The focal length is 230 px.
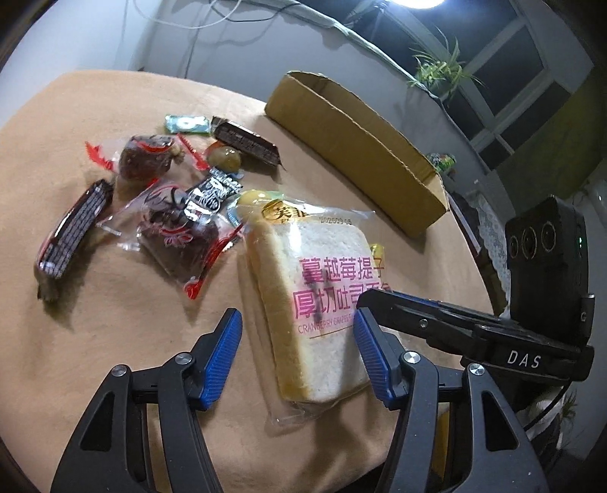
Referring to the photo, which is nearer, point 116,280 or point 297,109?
point 116,280

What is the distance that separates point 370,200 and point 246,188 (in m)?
0.161

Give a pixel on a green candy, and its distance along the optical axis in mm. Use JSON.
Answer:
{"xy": [188, 124], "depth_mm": 173}

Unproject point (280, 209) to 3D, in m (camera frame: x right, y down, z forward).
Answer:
(-0.010, -0.023, 0.126)

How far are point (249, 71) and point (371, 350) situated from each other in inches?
28.76

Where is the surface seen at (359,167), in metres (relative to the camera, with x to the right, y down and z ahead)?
(0.068, -0.097, 0.248)

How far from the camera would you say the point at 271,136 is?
0.777 feet

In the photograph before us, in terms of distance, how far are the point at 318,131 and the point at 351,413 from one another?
10.61 inches

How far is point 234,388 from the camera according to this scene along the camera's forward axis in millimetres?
102

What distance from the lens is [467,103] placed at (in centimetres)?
124.5

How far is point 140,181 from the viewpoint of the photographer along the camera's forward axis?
0.117 m

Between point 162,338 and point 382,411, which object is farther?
point 382,411

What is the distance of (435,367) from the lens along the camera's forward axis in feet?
0.212

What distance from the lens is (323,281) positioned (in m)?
0.117

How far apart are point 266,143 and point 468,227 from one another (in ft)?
3.462

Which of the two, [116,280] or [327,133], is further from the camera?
[327,133]

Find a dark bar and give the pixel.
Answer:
(72, 235)

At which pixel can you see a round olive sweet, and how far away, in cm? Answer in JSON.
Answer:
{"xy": [227, 157], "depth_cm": 16.3}

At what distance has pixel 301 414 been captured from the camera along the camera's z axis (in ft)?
0.358

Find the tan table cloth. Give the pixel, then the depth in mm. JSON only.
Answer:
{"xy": [114, 341], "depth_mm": 80}

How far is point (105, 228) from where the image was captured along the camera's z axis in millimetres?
98
